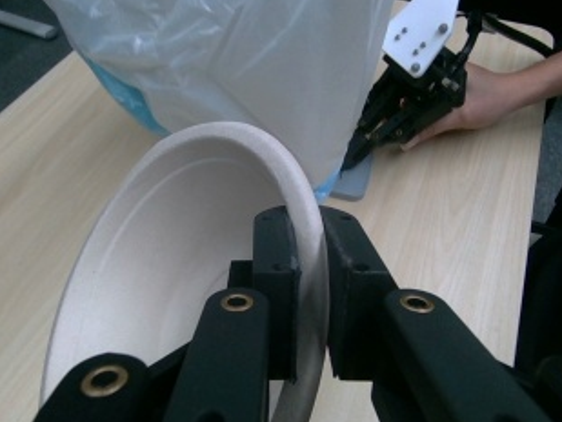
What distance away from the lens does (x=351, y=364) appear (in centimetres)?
8.0

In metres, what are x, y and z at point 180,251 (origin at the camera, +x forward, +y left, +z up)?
(0.186, 0.048, -0.019)

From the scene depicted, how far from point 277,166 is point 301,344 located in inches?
2.25

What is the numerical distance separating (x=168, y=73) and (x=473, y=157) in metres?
0.344

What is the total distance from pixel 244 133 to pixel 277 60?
0.082 metres

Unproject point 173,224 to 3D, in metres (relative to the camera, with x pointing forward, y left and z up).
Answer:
(0.183, 0.050, -0.006)

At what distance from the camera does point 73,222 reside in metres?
0.384

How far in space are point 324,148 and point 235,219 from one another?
0.433 ft

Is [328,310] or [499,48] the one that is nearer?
[328,310]

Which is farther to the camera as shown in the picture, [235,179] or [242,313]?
[235,179]

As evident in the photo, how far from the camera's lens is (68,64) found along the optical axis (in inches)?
20.73

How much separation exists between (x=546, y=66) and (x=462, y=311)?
25.3cm

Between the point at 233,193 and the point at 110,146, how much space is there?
1.069ft

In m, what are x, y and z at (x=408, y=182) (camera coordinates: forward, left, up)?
(0.408, -0.130, 0.029)

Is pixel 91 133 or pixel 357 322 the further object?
pixel 91 133

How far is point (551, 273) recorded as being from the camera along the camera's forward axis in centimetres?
42.9

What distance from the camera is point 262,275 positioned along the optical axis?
0.076 meters

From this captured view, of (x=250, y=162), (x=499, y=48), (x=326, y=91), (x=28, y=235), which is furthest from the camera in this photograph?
(x=499, y=48)

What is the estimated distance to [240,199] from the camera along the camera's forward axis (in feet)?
0.570

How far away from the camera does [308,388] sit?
3.26 inches

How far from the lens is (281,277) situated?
0.251 ft

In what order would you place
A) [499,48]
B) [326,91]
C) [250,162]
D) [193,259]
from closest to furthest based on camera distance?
[250,162], [193,259], [326,91], [499,48]

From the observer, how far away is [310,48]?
0.685 feet
